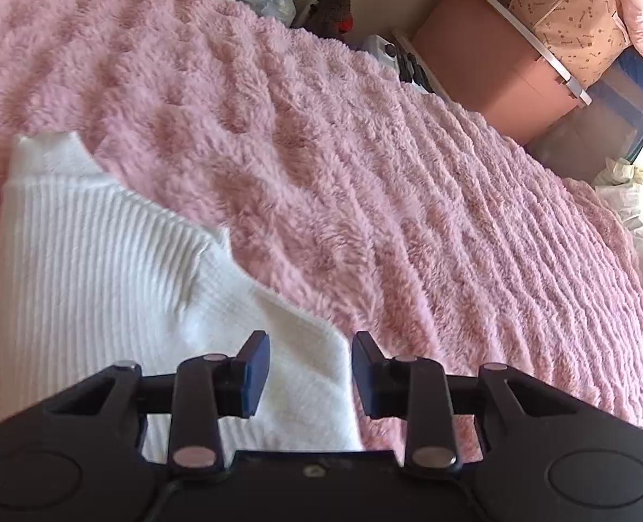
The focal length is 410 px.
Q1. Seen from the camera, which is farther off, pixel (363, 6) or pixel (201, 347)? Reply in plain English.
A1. That would be pixel (363, 6).

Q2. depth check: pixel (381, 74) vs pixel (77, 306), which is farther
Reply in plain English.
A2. Pixel (381, 74) is farther.

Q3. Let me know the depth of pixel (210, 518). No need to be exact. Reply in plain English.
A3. 5 centimeters, roughly.

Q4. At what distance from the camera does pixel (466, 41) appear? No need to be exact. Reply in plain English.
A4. The camera is 116 centimeters from pixel (466, 41).

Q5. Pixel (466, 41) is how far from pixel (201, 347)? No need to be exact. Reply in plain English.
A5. 134 centimeters

